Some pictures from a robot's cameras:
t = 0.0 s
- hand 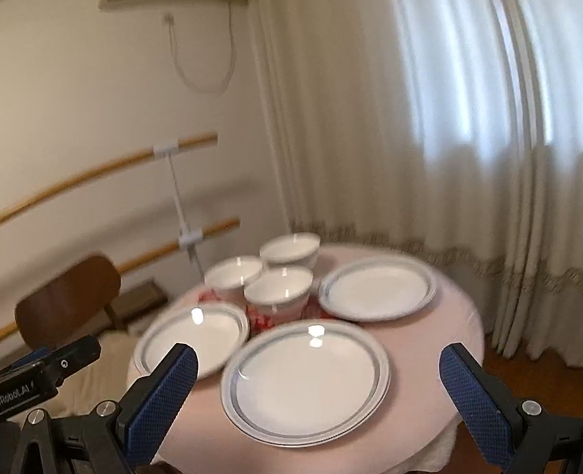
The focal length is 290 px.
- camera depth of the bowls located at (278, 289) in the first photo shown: 0.52 m
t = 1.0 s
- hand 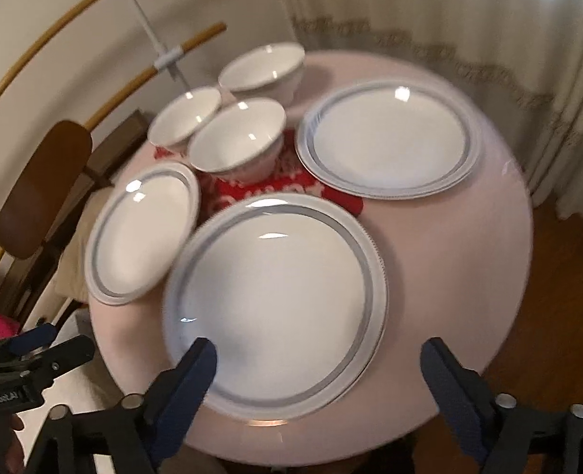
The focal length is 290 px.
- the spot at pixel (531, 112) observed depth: 0.69 m
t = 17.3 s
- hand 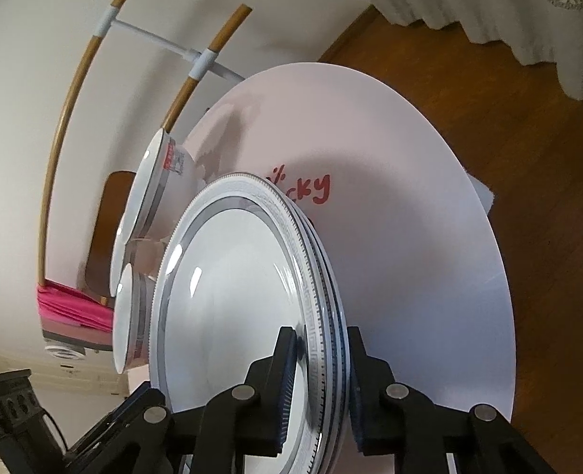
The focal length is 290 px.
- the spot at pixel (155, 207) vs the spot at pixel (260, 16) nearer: the spot at pixel (155, 207)
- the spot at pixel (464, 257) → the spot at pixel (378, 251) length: 0.04 m
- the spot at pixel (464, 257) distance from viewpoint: 0.10 m
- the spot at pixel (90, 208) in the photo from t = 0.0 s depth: 1.31 m
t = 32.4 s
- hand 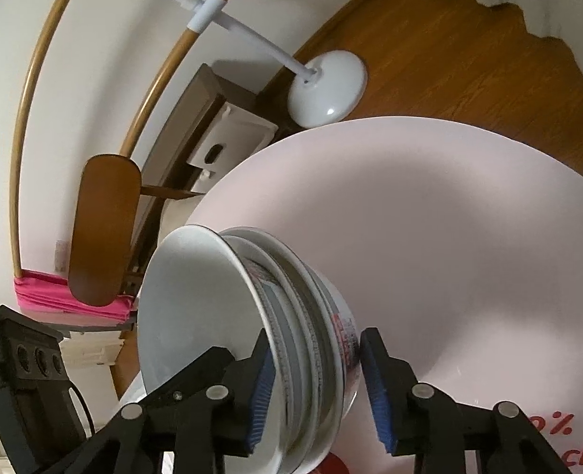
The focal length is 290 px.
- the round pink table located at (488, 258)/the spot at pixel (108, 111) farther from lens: the spot at pixel (108, 111)
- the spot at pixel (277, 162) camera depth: 0.23 m
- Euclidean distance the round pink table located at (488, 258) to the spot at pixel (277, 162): 0.17 m
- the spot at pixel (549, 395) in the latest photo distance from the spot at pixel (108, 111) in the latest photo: 1.49 m
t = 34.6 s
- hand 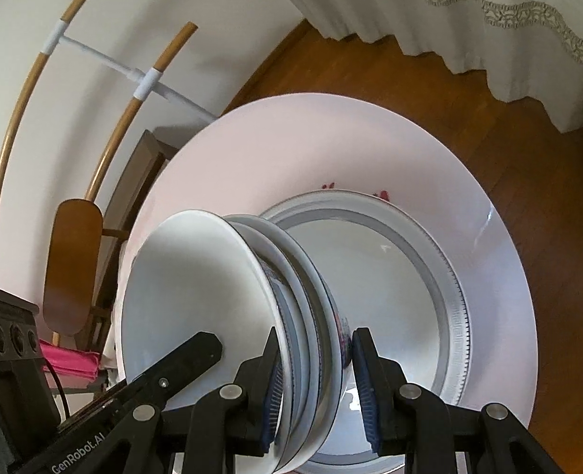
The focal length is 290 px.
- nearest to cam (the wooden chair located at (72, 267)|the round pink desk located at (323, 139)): the round pink desk
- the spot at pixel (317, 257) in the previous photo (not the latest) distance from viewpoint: 0.20 m
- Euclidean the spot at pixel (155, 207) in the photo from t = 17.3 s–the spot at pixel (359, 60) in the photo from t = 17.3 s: 1.38 m
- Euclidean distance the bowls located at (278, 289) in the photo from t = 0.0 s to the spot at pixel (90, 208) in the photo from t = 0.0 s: 1.36 m
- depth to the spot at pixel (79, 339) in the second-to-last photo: 2.39 m
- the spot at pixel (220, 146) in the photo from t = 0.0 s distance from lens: 1.86 m
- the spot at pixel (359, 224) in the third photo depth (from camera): 0.14 m
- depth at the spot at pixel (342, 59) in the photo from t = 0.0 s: 1.36 m
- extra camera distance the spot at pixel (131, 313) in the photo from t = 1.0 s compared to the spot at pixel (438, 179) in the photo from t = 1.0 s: 0.05 m
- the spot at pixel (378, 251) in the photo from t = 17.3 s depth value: 0.13 m
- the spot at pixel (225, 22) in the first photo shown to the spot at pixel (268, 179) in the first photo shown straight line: 1.35 m
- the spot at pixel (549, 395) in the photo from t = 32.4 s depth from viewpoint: 0.09 m
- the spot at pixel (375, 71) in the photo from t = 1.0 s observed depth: 0.39 m
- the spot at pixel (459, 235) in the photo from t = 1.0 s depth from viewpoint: 0.23 m
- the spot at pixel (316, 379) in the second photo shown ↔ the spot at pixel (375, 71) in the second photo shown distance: 0.43 m
